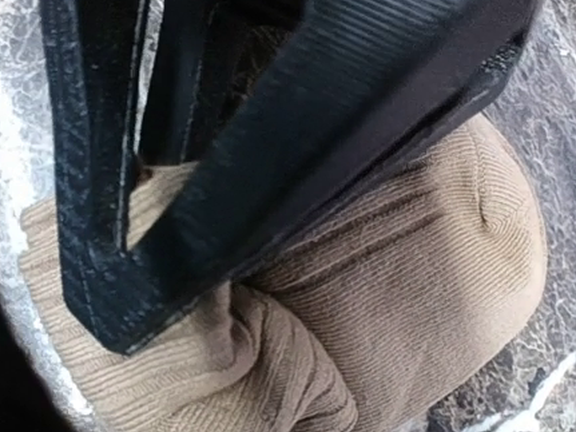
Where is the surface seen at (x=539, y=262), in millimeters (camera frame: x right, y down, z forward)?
(71, 12, 116)

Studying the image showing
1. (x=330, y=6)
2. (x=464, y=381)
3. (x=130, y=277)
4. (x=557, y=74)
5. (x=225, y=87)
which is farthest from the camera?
(x=557, y=74)

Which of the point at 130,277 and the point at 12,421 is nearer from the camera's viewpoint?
the point at 130,277

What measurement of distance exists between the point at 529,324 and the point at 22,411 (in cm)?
13.5

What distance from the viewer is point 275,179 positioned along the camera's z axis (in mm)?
44

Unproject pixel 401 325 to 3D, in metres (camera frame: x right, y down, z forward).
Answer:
(0.027, 0.025, 0.103)

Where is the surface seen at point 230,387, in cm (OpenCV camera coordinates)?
(-1.0, 3.0, 7.6)

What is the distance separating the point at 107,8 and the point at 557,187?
131 millimetres

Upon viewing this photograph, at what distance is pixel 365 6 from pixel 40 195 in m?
0.087

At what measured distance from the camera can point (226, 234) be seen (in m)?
0.050

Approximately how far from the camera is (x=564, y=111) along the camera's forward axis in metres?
0.132

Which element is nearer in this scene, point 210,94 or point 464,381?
point 210,94

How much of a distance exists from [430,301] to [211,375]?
2.29 inches

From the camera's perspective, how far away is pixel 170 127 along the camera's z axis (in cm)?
7.7

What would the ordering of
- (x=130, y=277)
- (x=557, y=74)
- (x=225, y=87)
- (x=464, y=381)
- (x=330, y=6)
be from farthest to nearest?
(x=557, y=74) → (x=464, y=381) → (x=225, y=87) → (x=130, y=277) → (x=330, y=6)

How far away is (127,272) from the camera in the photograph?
0.060 meters

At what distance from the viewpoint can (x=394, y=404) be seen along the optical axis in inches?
3.93

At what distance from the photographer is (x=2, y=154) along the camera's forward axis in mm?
91

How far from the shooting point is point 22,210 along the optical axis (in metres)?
0.091

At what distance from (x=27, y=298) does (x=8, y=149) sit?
1.39 inches

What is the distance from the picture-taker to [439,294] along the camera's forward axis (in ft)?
0.354

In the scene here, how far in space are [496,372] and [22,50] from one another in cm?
15.1
